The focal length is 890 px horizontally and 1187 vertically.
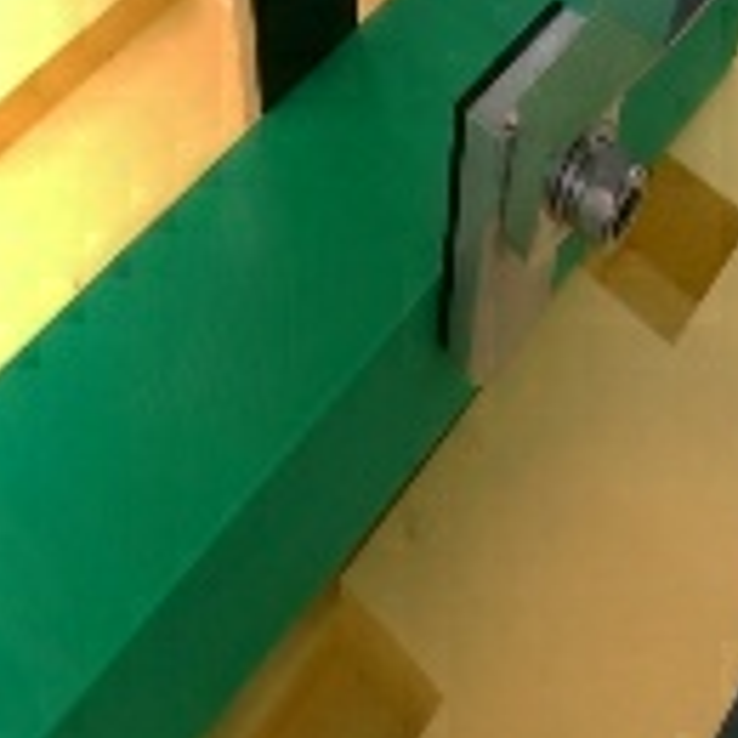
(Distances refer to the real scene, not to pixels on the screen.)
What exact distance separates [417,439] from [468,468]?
1.7cm

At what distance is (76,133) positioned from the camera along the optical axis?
0.668 feet

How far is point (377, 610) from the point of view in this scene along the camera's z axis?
14.8cm

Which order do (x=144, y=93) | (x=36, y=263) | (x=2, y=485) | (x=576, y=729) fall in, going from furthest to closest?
(x=144, y=93)
(x=36, y=263)
(x=576, y=729)
(x=2, y=485)

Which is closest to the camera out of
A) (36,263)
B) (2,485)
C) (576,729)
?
(2,485)

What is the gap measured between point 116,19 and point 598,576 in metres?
0.146

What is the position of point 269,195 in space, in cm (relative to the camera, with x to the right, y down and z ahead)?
(-1.5, -2.0, 13.4)

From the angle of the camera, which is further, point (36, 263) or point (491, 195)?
point (36, 263)

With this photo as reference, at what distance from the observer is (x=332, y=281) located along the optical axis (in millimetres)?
127

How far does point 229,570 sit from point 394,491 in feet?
0.132

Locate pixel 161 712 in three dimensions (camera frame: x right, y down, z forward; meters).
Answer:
(-0.028, 0.034, 0.116)

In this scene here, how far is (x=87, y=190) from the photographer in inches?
7.71

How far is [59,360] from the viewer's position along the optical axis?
120 mm

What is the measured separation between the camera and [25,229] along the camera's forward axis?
19.1 centimetres

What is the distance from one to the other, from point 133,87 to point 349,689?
0.118m

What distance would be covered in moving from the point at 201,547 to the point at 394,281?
1.58 inches

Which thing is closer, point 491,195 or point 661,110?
point 491,195

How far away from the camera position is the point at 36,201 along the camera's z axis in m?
0.194

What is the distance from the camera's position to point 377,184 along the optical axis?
135mm

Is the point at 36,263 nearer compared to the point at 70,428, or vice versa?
the point at 70,428

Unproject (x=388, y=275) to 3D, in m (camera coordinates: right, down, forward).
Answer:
(0.003, -0.010, 0.127)

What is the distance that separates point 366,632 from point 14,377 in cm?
6.8

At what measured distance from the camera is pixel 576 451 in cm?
16.2
